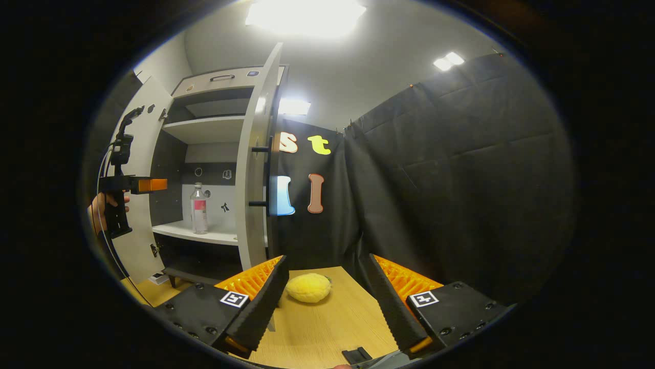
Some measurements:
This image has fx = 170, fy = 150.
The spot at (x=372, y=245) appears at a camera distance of 99.9 centimeters.
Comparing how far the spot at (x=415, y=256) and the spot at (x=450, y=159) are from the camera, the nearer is the spot at (x=450, y=159).
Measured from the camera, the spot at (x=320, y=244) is 103.4 centimeters away.
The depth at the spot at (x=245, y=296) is 6.6 centimeters.
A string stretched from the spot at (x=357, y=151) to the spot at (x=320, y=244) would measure 82.3 centimeters.
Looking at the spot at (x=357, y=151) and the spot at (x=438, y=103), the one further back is the spot at (x=357, y=151).
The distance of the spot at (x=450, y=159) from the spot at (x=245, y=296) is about 87.1 centimeters.
